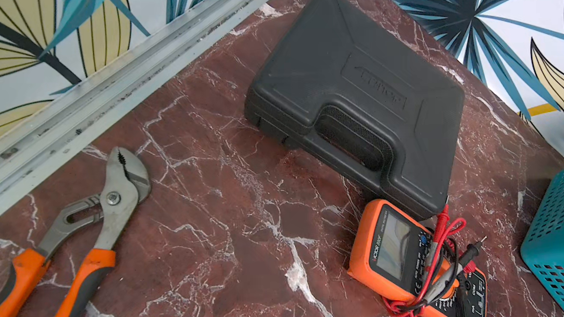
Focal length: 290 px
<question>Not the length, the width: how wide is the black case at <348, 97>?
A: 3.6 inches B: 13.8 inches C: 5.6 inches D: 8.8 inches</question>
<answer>D</answer>
